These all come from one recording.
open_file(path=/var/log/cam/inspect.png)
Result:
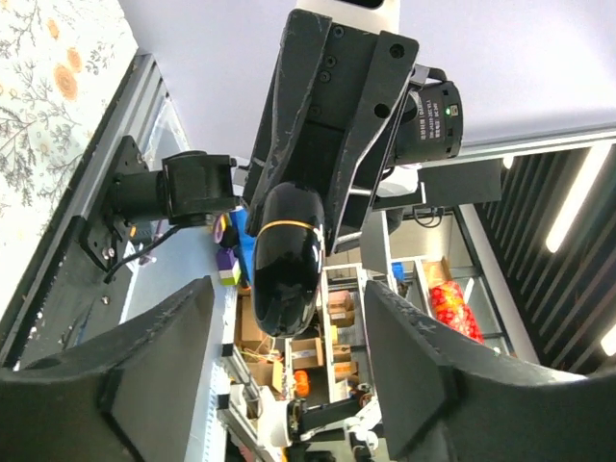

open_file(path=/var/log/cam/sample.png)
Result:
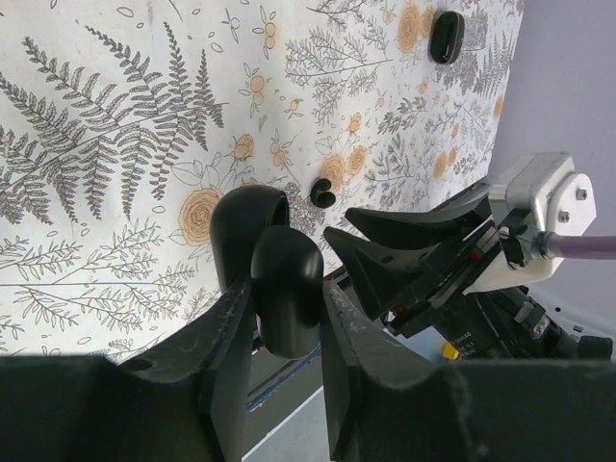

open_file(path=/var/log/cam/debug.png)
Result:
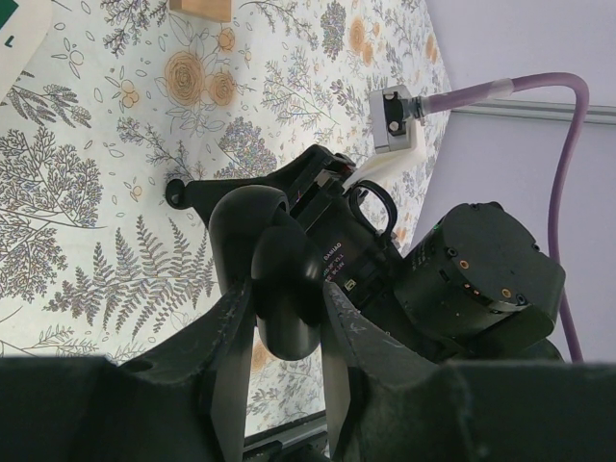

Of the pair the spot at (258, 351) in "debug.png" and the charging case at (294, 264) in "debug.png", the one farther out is the spot at (258, 351) in "debug.png".
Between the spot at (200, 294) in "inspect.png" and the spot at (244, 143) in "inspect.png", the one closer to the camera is the spot at (200, 294) in "inspect.png".
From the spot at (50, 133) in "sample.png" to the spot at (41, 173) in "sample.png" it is 2.0 cm.
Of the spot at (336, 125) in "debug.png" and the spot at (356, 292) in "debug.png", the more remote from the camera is the spot at (336, 125) in "debug.png".
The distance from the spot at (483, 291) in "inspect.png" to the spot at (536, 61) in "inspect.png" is 415.5 cm.
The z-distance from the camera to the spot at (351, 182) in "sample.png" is 42.0 cm.
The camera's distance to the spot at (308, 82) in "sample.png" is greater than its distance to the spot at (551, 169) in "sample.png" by 13.1 cm.
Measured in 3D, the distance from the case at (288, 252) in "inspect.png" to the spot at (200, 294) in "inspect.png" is 3.3 cm.
